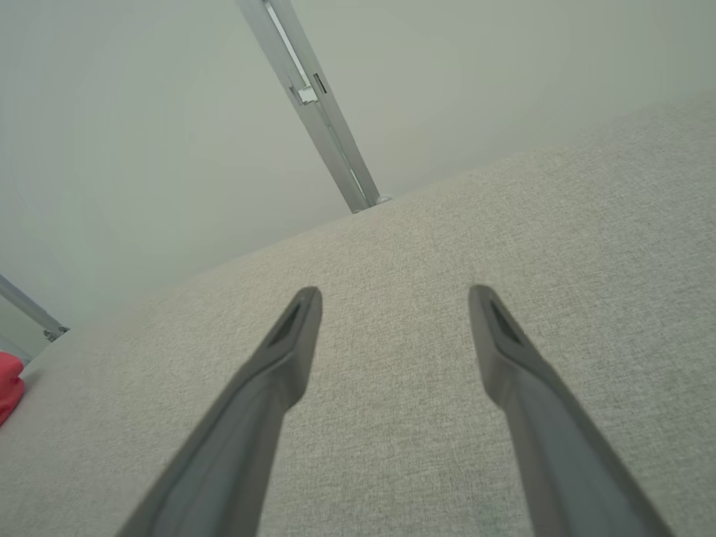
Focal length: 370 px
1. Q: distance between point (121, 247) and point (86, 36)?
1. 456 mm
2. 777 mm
1
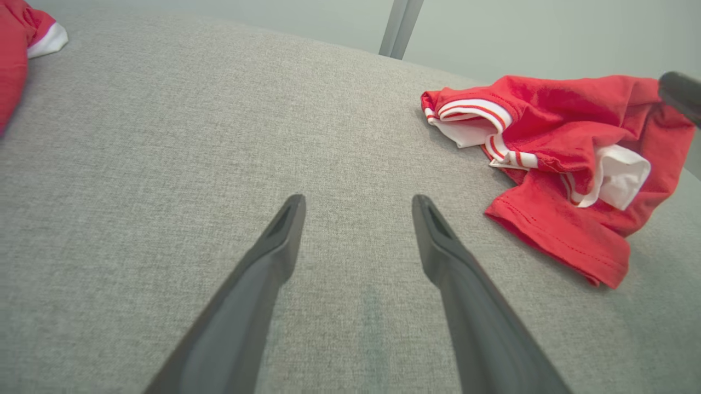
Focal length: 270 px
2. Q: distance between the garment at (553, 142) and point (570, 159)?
25 mm.
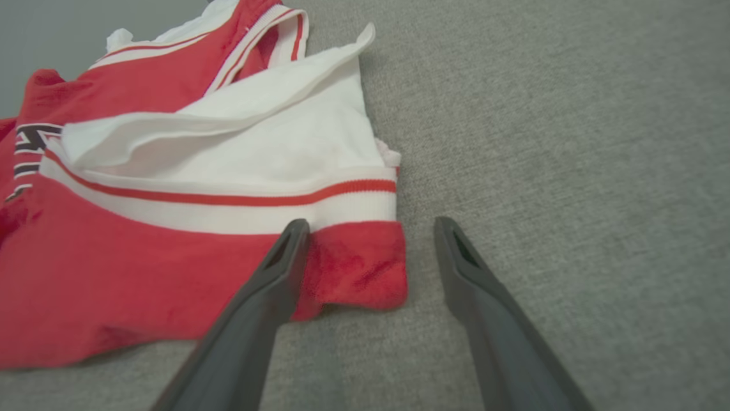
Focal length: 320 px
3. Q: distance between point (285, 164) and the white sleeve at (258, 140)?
20 mm.
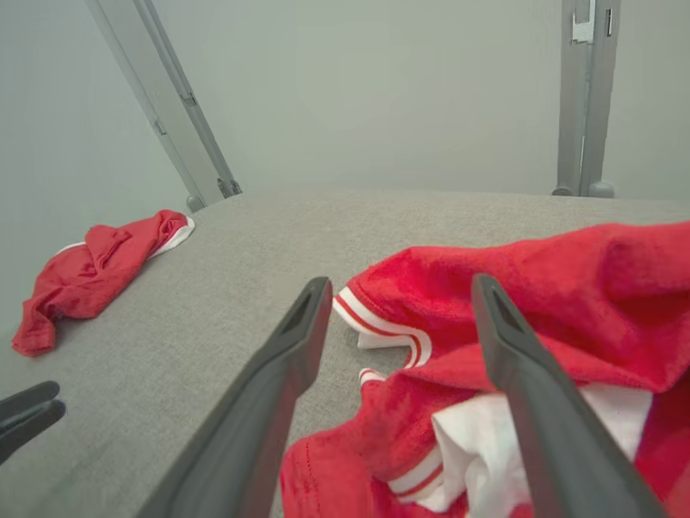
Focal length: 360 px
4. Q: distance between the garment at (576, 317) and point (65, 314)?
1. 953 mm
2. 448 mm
2
